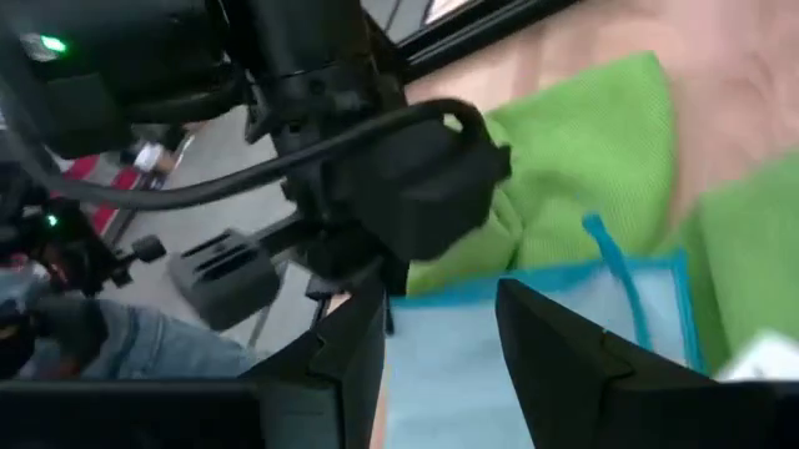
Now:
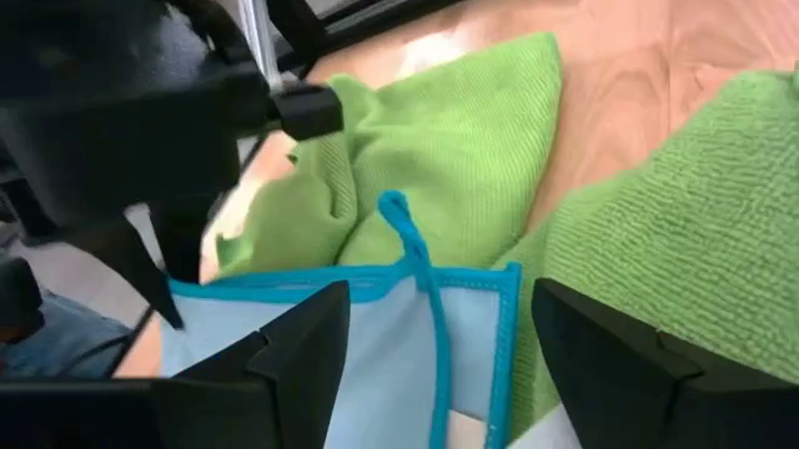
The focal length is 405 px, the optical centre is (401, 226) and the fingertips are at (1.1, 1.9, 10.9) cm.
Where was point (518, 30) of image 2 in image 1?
[606, 45]
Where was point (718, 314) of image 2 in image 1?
out of view
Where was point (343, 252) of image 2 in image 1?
[518, 256]
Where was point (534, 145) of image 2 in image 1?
[661, 151]
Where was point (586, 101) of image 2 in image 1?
[696, 108]
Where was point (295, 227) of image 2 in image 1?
[482, 244]
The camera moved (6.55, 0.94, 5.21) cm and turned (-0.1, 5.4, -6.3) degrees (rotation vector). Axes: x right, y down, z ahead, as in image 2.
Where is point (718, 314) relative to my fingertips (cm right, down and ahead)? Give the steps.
Match in image 1: out of view, so can't triangulate
Depth by eye ≈ 9.2 cm
Right of the camera = (x − centre x) × depth / focal length = (718 − 401) × 9.2 / 405 = 7.2 cm
Down from the camera = (y − centre y) × depth / focal length = (314 − 226) × 9.2 / 405 = 2.0 cm
From the fingertips = (right, down, depth) − fingertips = (7.2, 2.0, 9.2) − (1.1, 1.9, 10.9) = (6.1, 0.1, -1.7) cm
Is that point where the fingertips would close? no
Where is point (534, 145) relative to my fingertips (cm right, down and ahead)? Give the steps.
Match in image 1: (661, 151)
Lens distortion: small
Corrected for the turn = (661, 151) rotated by (0.1, -5.4, 6.3) degrees = (616, 180)
Parallax in x = 616 − 534 = 82 px
Pixels from centre = 616 − 401 = 215 px
Depth = (focal length × move right − pixels from centre × move ahead) / parallax = (405 × 6.55 − 215 × 5.21) / 82 = (2652.75 − 1120.15) / 82 = 1532.6 / 82 = 18.7 cm
Right of the camera = (x − centre x) × depth / focal length = (534 − 401) × 18.7 / 405 = 6.1 cm
Down from the camera = (y − centre y) × depth / focal length = (145 − 226) × 18.7 / 405 = -3.7 cm
From the fingertips = (right, down, depth) − fingertips = (6.1, -3.7, 18.7) − (1.1, 1.9, 10.9) = (5.0, -5.6, 7.8) cm
Is that point where the fingertips would close? no
